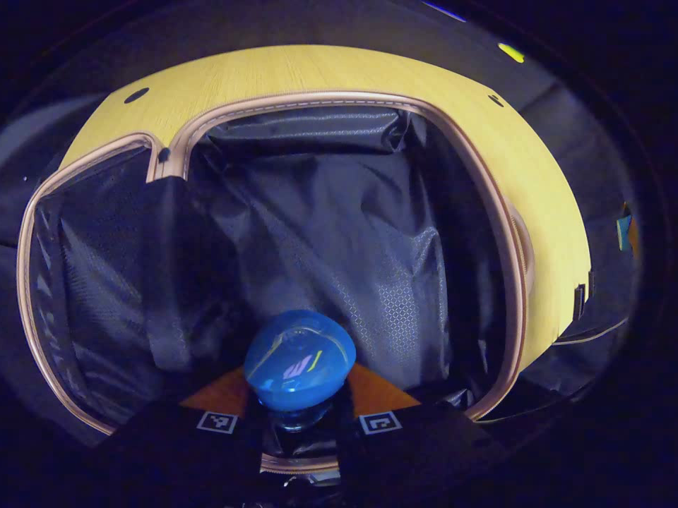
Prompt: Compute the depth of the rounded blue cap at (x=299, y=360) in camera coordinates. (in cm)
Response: 8.3 cm

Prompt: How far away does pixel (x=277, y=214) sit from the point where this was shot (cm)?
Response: 17.4 cm

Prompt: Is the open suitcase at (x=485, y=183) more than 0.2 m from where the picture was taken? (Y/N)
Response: N

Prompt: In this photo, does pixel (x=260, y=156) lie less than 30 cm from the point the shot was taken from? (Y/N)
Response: Y

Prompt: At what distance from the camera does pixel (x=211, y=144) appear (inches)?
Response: 5.5 in

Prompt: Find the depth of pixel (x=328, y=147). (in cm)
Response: 17.7 cm

